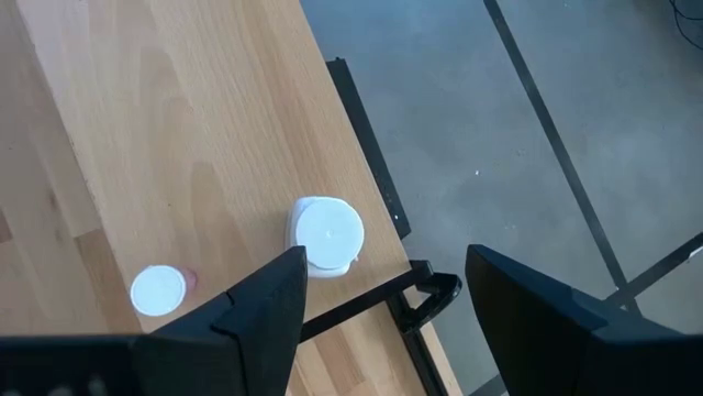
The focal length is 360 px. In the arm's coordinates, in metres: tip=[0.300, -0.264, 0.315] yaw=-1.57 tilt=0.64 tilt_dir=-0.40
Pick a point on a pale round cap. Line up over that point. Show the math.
Pale round cap: pixel (327, 224)
Spot straight below the gripper: (331, 268)
Error right in the image ≈ -0.003 m
Error up in the image ≈ 0.023 m
Image right, in the arm's axes = (cos(yaw), sin(yaw)) = (cos(-1.57), sin(-1.57)) = (0.001, -1.000)
Image up, in the arm's axes = (-sin(yaw), cos(yaw)) = (1.000, 0.001)
Move = error right · image right + error up · image up = -0.003 · (0.001, -1.000) + 0.023 · (1.000, 0.001) = (0.023, 0.003) m
Goal = tip + move = (0.300, -0.264) + (0.023, 0.003) = (0.323, -0.261) m
Distance to move = √(0.023² + 0.003²) = 0.023 m
Lined up to begin with (within 0.02 m)? 0.023 ≥ 0.02, so no
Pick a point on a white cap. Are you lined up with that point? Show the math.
White cap: pixel (157, 292)
Spot straight below the gripper: (331, 268)
Error right in the image ≈ -0.090 m
Error up in the image ≈ -0.014 m
Image right, in the arm's axes = (cos(yaw), sin(yaw)) = (cos(-1.57), sin(-1.57)) = (0.001, -1.000)
Image up, in the arm's axes = (-sin(yaw), cos(yaw)) = (1.000, 0.001)
Move = error right · image right + error up · image up = -0.090 · (0.001, -1.000) + (-0.014) · (1.000, 0.001) = (-0.014, 0.090) m
Goal = tip + move = (0.300, -0.264) + (-0.014, 0.090) = (0.286, -0.174) m
Distance to move = √((-0.014)² + 0.090²) = 0.091 m
Lined up (within 0.02 m)? 0.091 ≥ 0.02, so no
